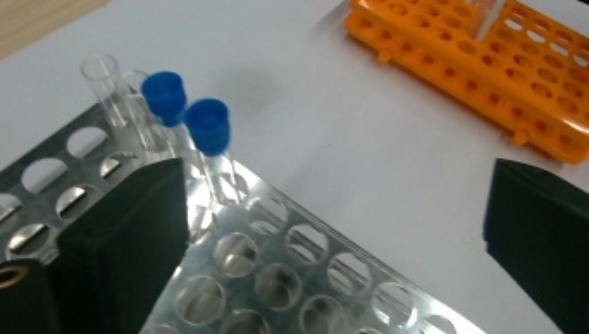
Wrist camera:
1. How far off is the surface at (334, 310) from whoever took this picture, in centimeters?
roughly 16.2 cm
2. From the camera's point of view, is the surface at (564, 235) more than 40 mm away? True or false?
true
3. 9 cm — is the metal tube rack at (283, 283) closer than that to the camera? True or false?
false
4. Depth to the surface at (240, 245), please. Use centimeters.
roughly 17.0 cm
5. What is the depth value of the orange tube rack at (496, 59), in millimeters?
roughly 301 mm
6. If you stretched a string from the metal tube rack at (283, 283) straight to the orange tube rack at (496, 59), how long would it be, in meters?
roughly 0.261 m
